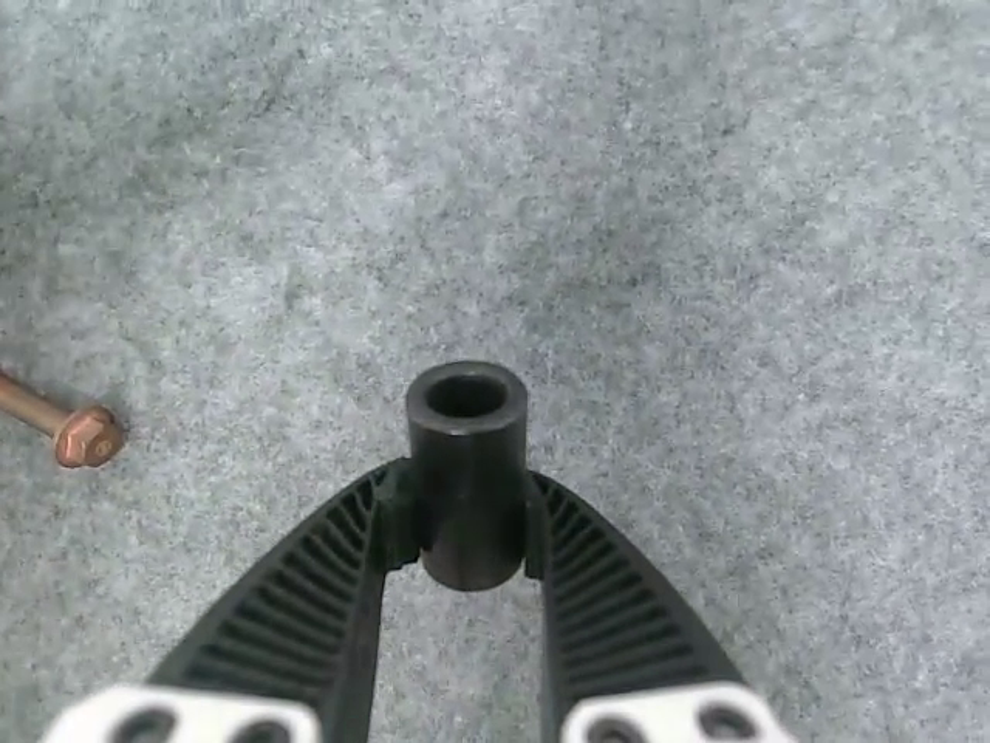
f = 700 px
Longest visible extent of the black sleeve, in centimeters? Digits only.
4.2
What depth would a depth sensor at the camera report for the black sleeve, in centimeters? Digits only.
11.1
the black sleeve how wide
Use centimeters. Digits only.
1.9
